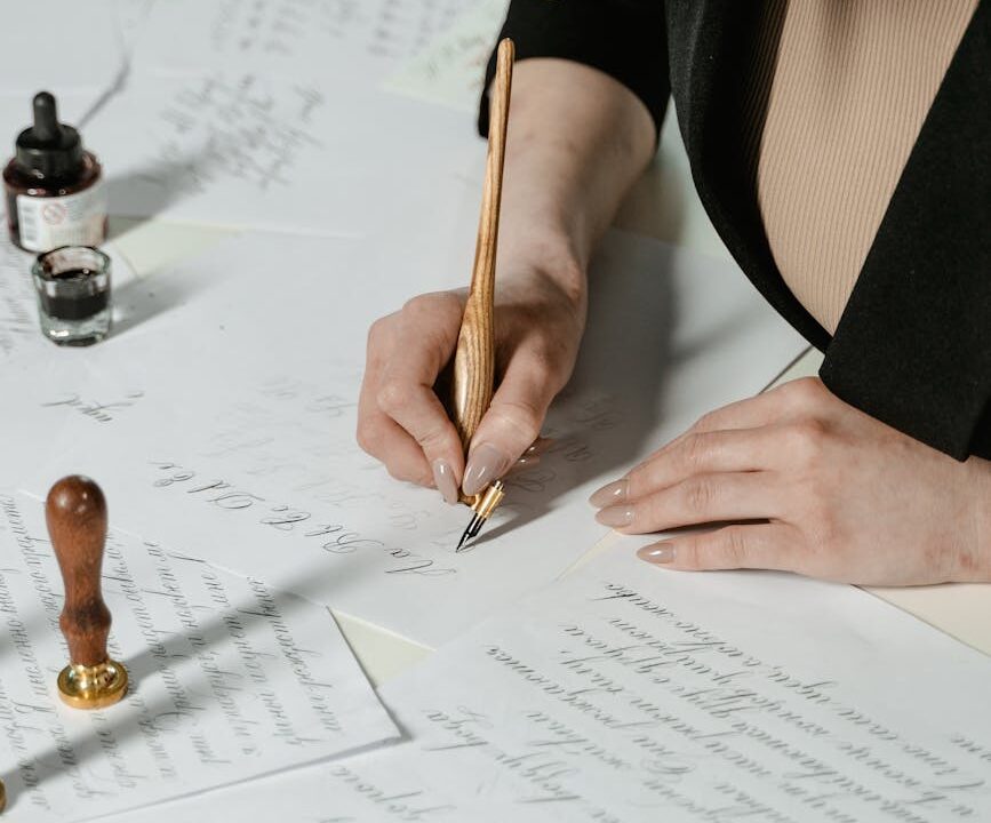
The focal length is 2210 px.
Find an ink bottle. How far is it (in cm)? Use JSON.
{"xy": [73, 294], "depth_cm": 92.7}
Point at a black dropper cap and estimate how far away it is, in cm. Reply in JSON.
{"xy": [49, 143], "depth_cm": 96.9}
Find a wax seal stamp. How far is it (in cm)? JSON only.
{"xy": [84, 594], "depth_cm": 74.5}
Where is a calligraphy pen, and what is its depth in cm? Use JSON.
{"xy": [481, 298], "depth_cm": 85.2}
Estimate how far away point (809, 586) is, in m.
0.839
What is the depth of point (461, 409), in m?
0.853
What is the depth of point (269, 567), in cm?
82.5
